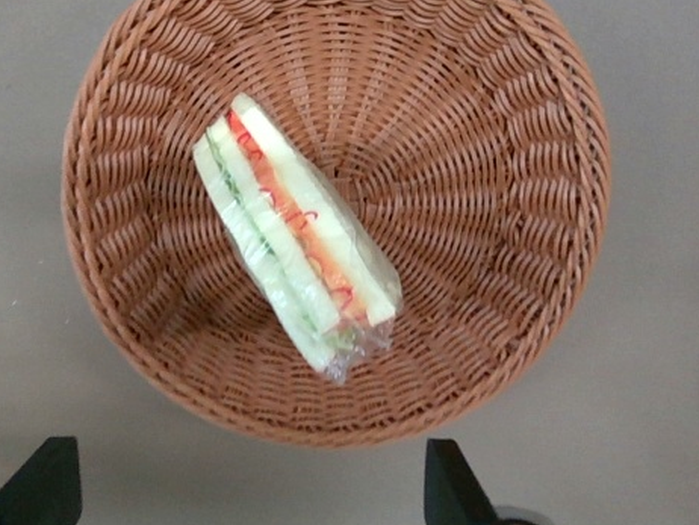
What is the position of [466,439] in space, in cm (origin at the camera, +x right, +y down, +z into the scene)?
(8.4, 12.8, 43.4)

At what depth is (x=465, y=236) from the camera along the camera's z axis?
0.367 metres

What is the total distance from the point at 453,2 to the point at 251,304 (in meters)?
0.207

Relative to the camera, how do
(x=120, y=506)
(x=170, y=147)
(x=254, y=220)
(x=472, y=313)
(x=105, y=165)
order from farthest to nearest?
(x=120, y=506)
(x=472, y=313)
(x=170, y=147)
(x=105, y=165)
(x=254, y=220)

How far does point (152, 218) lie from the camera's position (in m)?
0.349

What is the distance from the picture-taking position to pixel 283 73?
32.5 cm

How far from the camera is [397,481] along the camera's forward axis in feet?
1.449

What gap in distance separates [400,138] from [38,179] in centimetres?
22.2

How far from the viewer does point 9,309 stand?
0.372 meters

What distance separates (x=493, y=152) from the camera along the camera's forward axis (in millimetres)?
350

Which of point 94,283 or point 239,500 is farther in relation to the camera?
point 239,500

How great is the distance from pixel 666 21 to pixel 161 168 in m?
0.304

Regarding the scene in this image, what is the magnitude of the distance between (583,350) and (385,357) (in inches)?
5.51

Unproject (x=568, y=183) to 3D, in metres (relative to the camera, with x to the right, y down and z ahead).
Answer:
(0.117, -0.043, 0.327)

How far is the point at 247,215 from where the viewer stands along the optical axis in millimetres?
288

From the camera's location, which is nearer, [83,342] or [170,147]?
[170,147]

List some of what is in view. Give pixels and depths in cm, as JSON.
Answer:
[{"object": "basket", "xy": [478, 100], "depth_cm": 34.1}]

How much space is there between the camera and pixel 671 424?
444 mm
